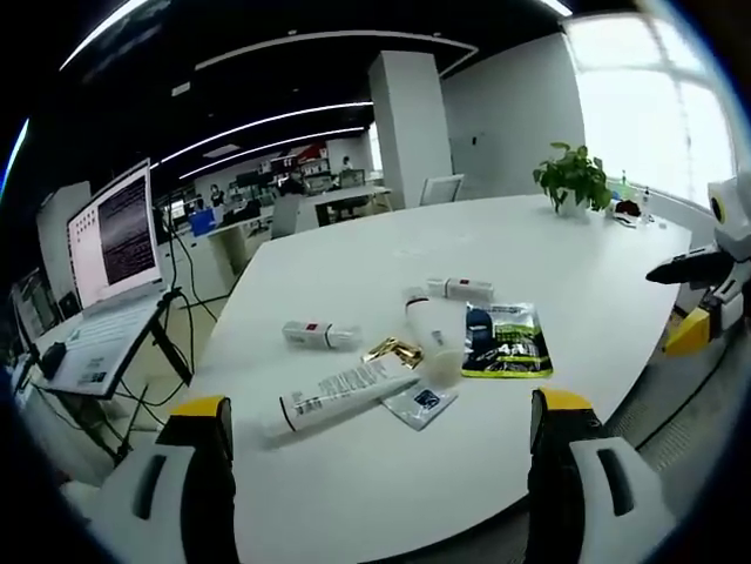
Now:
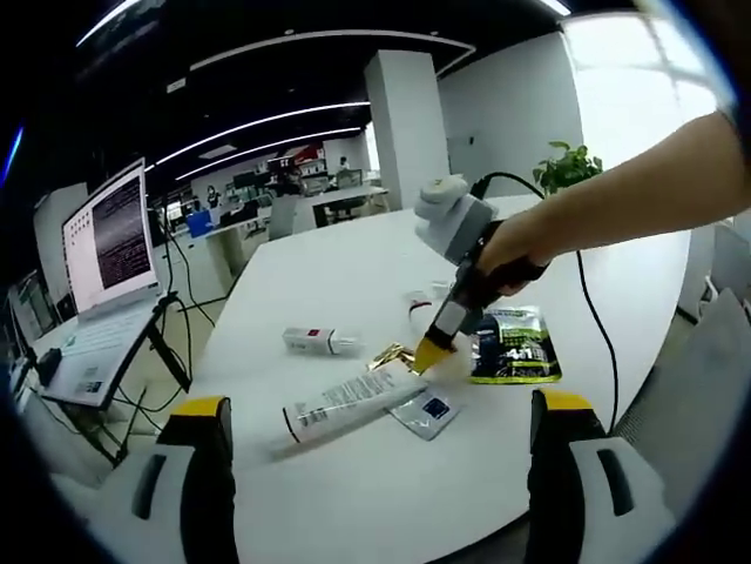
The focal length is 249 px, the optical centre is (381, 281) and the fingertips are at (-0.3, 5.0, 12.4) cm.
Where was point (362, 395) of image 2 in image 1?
[355, 385]
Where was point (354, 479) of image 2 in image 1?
[347, 467]
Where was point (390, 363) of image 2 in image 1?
[384, 356]
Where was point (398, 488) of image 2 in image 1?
[388, 476]
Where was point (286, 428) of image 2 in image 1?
[283, 416]
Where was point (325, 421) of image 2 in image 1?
[320, 410]
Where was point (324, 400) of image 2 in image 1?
[319, 389]
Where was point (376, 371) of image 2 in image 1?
[370, 364]
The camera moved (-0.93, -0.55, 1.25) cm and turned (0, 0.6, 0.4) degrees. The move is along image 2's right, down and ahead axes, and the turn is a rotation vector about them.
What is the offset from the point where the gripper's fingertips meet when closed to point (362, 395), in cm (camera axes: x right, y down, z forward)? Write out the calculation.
In image 1: (355, 385)
Lens distortion: too large to triangulate
Estimated depth ≈ 24.4 cm
Right of the camera ≈ -2.0 cm
Down from the camera ≈ 12.1 cm
Offset = (right, down, depth) − fingertips = (-2.0, 12.1, 24.4) − (-0.3, 5.0, 12.4) = (-1.7, 7.1, 12.0) cm
Between the fingers? no
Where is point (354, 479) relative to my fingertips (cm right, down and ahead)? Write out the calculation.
In image 1: (347, 467)
Lens distortion: too large to triangulate
Estimated depth ≈ 17.2 cm
Right of the camera ≈ -2.4 cm
Down from the camera ≈ 18.1 cm
Offset = (right, down, depth) − fingertips = (-2.4, 18.1, 17.2) − (-0.3, 5.0, 12.4) = (-2.1, 13.1, 4.8) cm
Between the fingers? no
